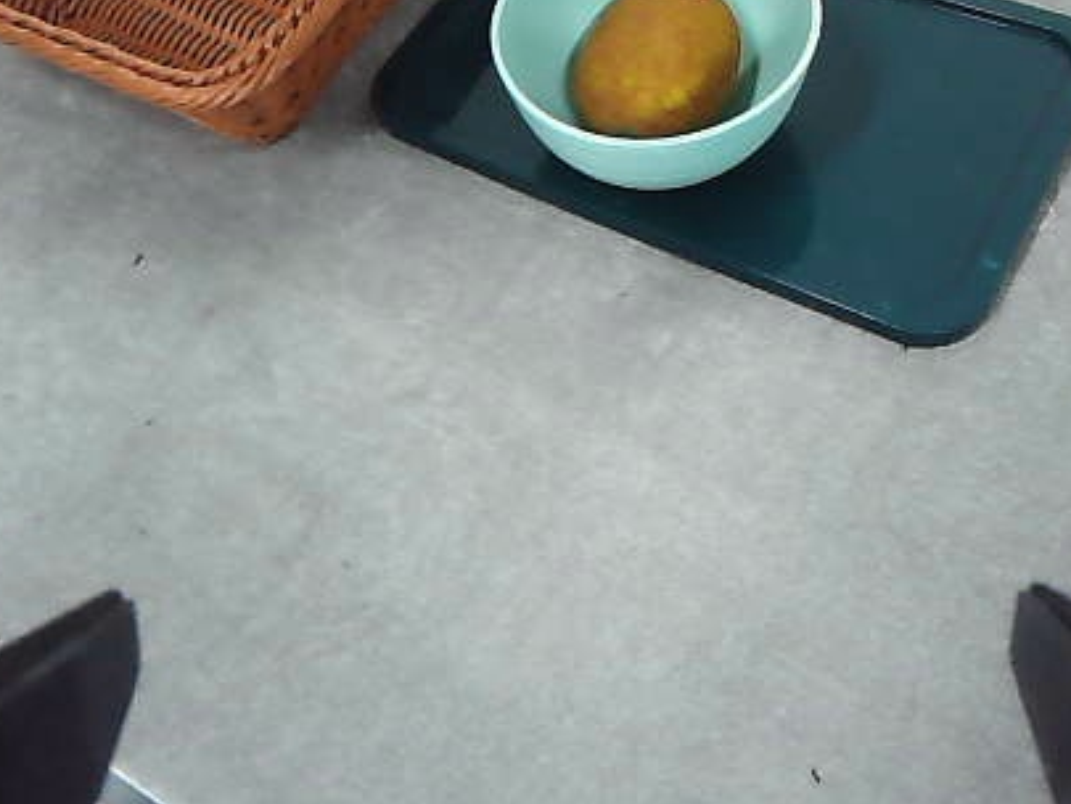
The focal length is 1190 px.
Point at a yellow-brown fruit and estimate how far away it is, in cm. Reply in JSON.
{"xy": [659, 54], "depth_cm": 44.1}
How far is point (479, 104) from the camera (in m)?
0.500
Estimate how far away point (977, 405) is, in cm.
40.4
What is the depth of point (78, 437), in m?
0.441
